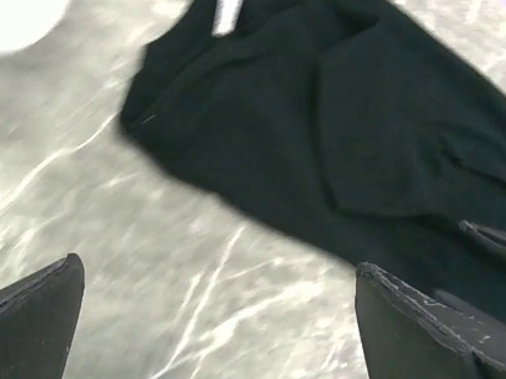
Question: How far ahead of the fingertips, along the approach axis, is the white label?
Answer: 269 millimetres

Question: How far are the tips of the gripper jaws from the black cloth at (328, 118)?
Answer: 287 millimetres

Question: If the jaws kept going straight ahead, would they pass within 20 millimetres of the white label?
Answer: no

